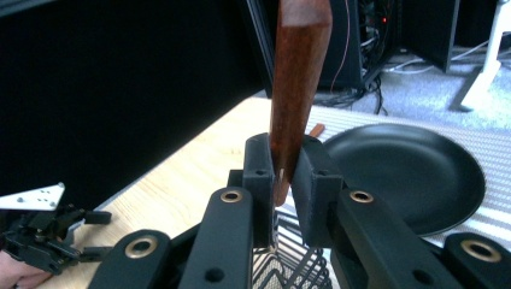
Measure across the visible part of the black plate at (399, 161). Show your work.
Actual span ≈ 19.7 cm
Opposite edges: (352, 129), (471, 213)
Span in pixels = √((471 − 352)² + (213 − 129)²) = 146 px
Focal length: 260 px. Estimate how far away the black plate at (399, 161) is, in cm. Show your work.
Distance = focal length × actual span / span in pixels = 260 × 19.7 / 146 = 35.1 cm
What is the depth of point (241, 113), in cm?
67.2
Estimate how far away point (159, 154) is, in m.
1.286
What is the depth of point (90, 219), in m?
0.456
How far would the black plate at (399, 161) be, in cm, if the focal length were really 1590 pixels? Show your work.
Distance = focal length × actual span / span in pixels = 1590 × 19.7 / 146 = 214.5 cm
